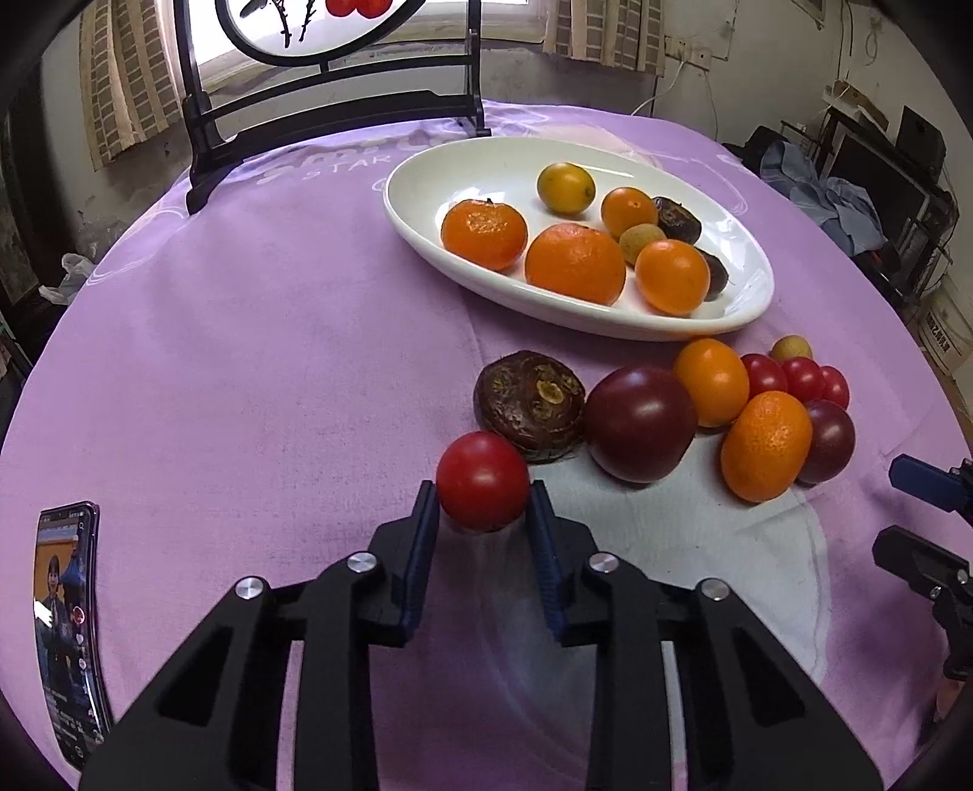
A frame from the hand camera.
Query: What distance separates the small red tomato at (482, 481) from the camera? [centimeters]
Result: About 10.4 cm.
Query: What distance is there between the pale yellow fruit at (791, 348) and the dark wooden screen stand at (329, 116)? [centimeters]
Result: About 49.3 cm.
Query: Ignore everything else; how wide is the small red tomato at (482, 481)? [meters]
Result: About 0.028 m.
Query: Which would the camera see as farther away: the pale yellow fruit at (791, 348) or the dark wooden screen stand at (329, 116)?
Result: The dark wooden screen stand.
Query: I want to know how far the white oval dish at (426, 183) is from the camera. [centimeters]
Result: About 22.3 cm.
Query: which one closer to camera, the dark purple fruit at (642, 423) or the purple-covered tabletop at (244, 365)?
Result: The dark purple fruit.
